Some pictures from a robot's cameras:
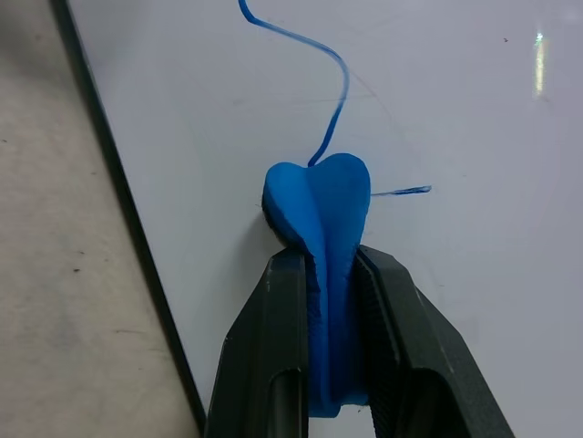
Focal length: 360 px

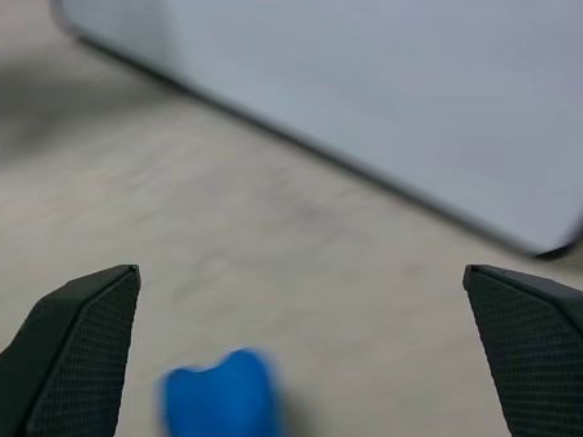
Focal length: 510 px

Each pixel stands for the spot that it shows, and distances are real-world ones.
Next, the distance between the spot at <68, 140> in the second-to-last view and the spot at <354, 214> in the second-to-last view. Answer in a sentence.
The distance of the spot at <68, 140> in the second-to-last view from the spot at <354, 214> in the second-to-last view is about 0.111 m.
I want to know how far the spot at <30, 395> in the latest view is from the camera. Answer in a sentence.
The z-distance from the camera to the spot at <30, 395> in the latest view is 0.058 m.
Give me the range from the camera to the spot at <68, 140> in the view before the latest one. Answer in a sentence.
Measured from the camera, the spot at <68, 140> in the view before the latest one is 0.134 m away.
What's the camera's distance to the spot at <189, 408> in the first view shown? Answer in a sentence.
The spot at <189, 408> in the first view shown has a depth from the camera of 0.137 m.
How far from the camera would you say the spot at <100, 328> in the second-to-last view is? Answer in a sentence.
The z-distance from the camera to the spot at <100, 328> in the second-to-last view is 0.121 m.
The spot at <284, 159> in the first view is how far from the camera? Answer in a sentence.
The spot at <284, 159> in the first view has a depth from the camera of 0.123 m.
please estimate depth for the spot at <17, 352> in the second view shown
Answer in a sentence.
The spot at <17, 352> in the second view shown appears at a camera distance of 0.064 m.
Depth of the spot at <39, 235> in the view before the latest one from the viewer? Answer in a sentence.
The estimated depth of the spot at <39, 235> in the view before the latest one from the camera is 0.115 m.
